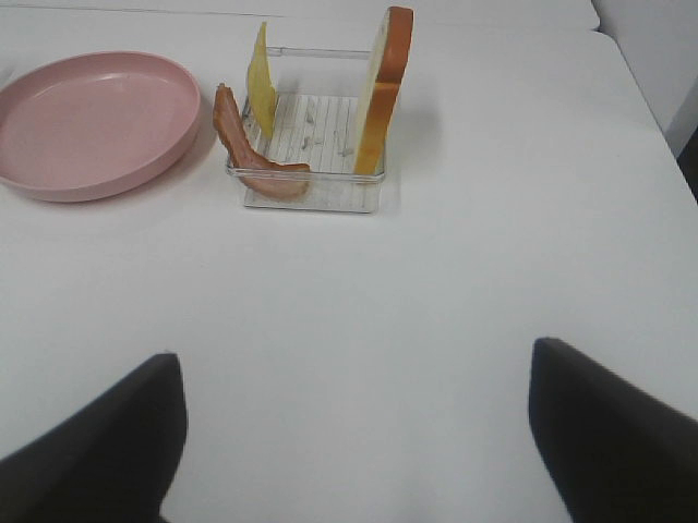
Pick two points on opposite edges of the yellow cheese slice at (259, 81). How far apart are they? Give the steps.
Real size ≈ 8.6 cm
Edges: (254, 45), (267, 138)
Size in the image = √((267 − 254)² + (138 − 45)²) = 94 px
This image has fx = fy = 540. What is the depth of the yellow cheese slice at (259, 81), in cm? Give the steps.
Distance from the camera = focal length × real size / size in the image = 540 × 8.6 / 94 = 49.4 cm
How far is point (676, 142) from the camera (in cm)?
55.5
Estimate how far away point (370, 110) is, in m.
0.440
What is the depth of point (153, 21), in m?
0.680
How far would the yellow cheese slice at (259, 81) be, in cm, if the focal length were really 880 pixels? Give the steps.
Distance from the camera = focal length × real size / size in the image = 880 × 8.6 / 94 = 80.5 cm
